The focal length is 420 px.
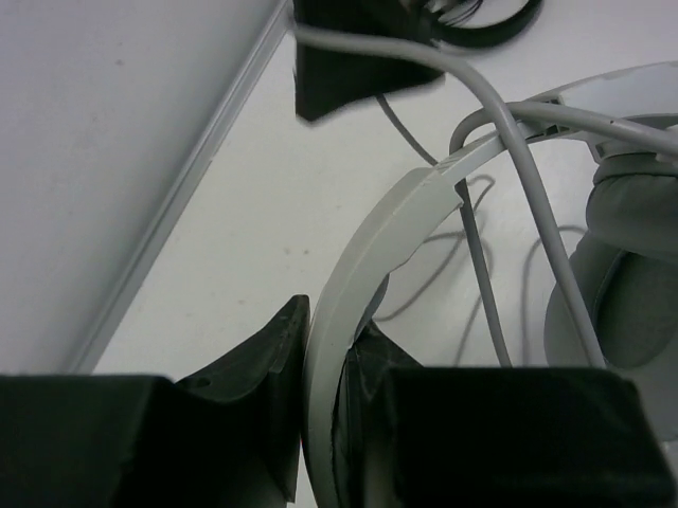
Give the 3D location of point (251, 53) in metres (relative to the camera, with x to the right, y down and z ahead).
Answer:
(-0.142, -0.325, 0.647)

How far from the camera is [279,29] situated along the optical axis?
2.075ft

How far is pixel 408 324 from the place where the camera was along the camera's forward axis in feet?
1.539

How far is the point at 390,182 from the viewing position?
51.3 cm

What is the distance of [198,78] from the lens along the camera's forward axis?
0.609 m

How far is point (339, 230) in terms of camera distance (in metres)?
0.519

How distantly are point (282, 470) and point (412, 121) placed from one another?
50.1 centimetres

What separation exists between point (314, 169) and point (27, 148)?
334 millimetres

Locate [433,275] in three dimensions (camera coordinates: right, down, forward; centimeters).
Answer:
(10.5, 1.8, 47.3)

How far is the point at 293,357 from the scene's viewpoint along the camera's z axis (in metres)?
0.102

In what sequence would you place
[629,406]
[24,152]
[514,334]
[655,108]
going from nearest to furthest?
[629,406] → [655,108] → [514,334] → [24,152]

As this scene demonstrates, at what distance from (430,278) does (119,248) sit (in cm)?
46.5

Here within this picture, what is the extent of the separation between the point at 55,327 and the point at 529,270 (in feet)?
2.101

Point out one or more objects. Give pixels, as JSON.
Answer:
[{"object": "earcups", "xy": [625, 265]}]

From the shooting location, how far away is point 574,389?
0.107ft

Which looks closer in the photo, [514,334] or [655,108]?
[655,108]

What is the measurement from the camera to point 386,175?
517mm

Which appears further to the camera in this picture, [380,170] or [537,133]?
[380,170]
